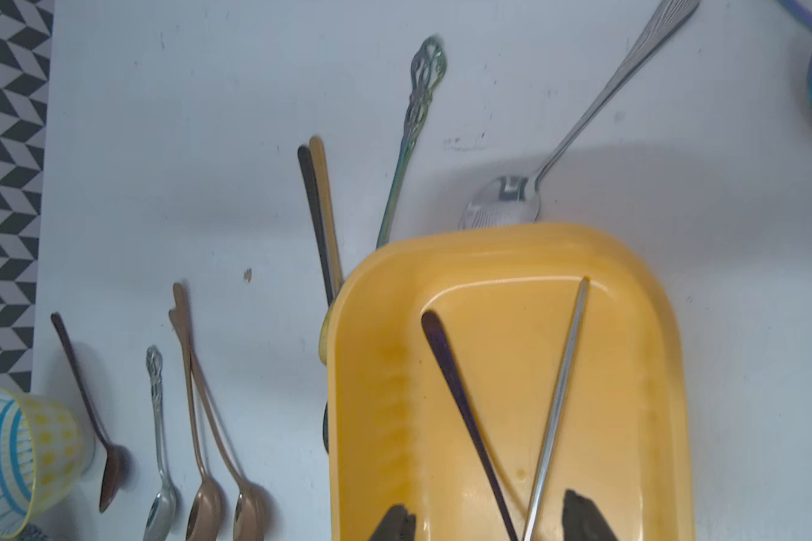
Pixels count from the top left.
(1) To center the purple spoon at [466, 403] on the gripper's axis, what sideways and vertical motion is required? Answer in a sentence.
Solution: To center the purple spoon at [466, 403] on the tool axis, the gripper moves 0.2 cm to the right and 7.9 cm down.
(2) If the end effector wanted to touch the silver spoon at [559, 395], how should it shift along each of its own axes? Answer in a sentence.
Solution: The gripper should go 5.2 cm to the right, 6.3 cm down and 11.3 cm forward.
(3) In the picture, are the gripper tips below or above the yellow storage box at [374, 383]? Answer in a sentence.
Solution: In the picture, the gripper tips are below the yellow storage box at [374, 383].
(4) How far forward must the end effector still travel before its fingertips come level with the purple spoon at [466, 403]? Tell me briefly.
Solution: Still 12.5 cm.
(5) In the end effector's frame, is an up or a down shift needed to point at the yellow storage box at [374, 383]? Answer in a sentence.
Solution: Shift down.
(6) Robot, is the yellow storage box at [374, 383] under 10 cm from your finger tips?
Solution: no
